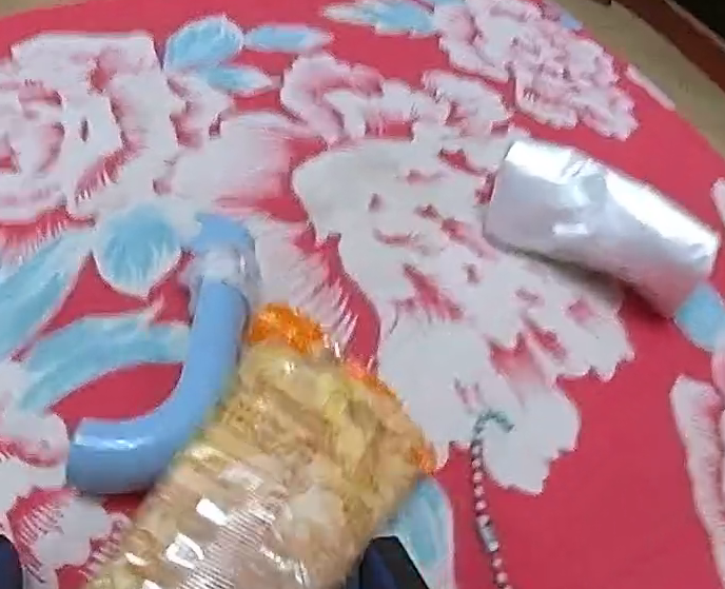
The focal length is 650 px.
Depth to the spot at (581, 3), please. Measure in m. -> The depth is 1.98m.
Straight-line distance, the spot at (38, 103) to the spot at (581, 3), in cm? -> Looks like 219cm.
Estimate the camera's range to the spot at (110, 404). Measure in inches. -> 5in from the camera.
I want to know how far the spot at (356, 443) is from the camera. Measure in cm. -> 12cm from the camera.
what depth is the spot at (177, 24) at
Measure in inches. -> Estimated at 10in.
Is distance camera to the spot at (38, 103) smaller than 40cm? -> yes
